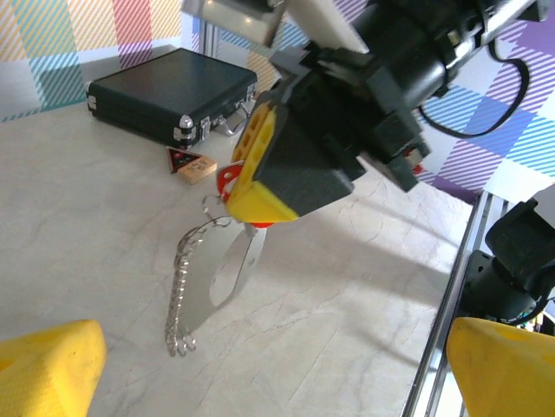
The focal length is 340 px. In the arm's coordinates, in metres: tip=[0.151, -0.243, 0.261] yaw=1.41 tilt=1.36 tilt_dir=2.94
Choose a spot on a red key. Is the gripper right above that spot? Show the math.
Red key: at (227, 175)
Where the gripper would land: below the image
Gap right in the image ≈ -0.022 m
Gap up in the image ≈ 0.111 m
Image right, in the arm's axes = (cos(yaw), sin(yaw)) = (cos(1.41), sin(1.41)) = (0.160, 0.987)
Image up, in the arm's axes = (-sin(yaw), cos(yaw)) = (-0.987, 0.160)
Move = gap right × image right + gap up × image up = -0.022 × (0.160, 0.987) + 0.111 × (-0.987, 0.160) = (-0.113, -0.004) m
Target = tip + move = (0.151, -0.243) + (-0.113, -0.004) = (0.038, -0.247) m
Distance to move = √((-0.113)² + (-0.004)²) = 0.113 m
Lined up (within 0.02 m)? 0.113 ≥ 0.02, so no
